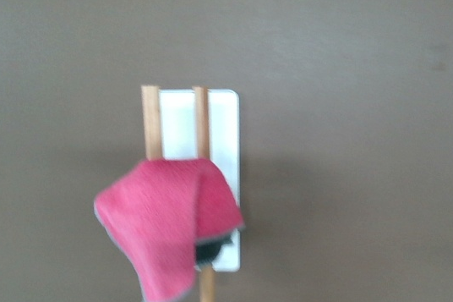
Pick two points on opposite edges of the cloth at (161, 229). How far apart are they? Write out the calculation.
Real size ≈ 12.3 cm
Opposite edges: (121, 250), (232, 194)
Size in the image = √((232 - 121)² + (250 - 194)²) = 124 px
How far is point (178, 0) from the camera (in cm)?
37.2
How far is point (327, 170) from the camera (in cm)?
41.5
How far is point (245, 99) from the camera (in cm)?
39.8
